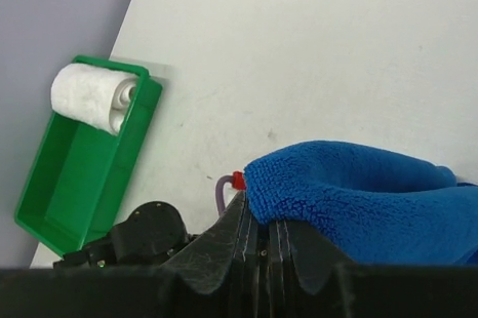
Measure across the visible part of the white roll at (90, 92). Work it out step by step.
Physical size: about 11.4 cm
Edges: (80, 121), (100, 67)
Apparent size = sqrt((100 - 80)^2 + (121 - 67)^2) = 58 px
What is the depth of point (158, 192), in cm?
70.9
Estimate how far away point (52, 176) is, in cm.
85.6
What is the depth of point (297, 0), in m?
0.65
